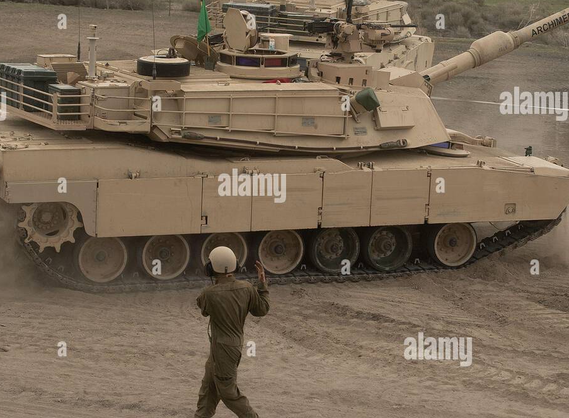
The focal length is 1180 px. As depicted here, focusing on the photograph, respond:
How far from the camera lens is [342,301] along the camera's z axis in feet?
49.2

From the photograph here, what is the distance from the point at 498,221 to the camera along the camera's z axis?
16.7 m

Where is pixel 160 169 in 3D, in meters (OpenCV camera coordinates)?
(-1.53, -0.49, 14.54)

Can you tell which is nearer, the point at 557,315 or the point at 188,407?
the point at 188,407

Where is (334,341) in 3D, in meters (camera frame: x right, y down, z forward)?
(0.57, 1.52, 13.54)

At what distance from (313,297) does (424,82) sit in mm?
4273

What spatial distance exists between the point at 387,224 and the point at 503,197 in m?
1.77

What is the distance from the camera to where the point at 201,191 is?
14.7 metres

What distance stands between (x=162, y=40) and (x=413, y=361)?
792 inches

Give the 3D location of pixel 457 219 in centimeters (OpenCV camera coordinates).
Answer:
(234, 14, 1605)

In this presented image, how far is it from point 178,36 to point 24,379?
21.7 ft

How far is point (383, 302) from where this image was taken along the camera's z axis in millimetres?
15042

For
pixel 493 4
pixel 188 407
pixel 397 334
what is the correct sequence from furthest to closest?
1. pixel 493 4
2. pixel 397 334
3. pixel 188 407

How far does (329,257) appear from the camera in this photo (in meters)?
15.9

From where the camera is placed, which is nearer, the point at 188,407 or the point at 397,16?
the point at 188,407

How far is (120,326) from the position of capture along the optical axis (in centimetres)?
1348

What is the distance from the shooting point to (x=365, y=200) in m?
15.5

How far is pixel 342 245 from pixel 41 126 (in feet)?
14.1

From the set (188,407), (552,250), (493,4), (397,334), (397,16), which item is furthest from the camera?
(493,4)

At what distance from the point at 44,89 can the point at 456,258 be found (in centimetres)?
613

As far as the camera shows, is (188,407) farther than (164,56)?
No

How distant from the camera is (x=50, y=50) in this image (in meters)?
28.5

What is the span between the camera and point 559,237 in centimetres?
1796
